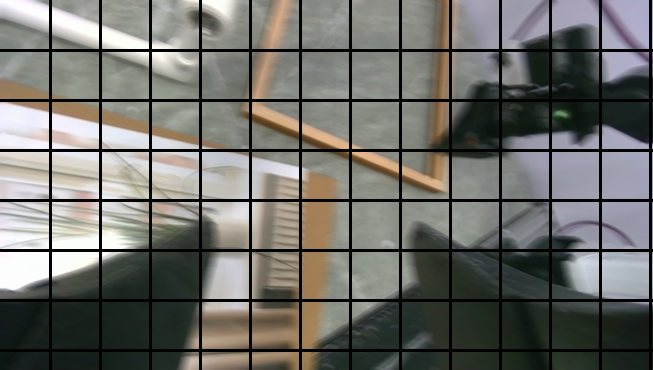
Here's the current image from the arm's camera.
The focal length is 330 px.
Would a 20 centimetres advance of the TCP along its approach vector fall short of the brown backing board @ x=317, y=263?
no
